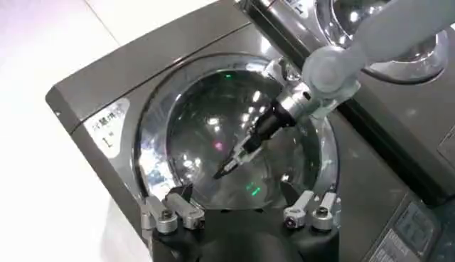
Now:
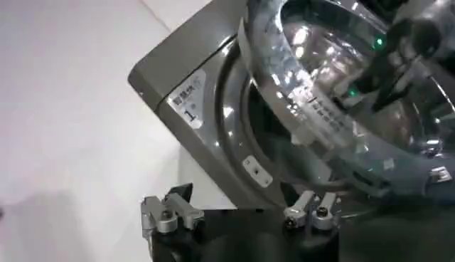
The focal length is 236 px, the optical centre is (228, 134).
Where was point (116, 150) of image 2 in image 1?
[38, 167]
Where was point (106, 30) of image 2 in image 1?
[52, 38]
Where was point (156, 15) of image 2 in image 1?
[111, 32]
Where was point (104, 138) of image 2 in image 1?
[26, 152]
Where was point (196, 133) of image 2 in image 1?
[111, 163]
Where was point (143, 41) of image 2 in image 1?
[93, 56]
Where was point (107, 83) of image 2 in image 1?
[43, 93]
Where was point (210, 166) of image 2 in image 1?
[120, 198]
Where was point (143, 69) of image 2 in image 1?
[64, 89]
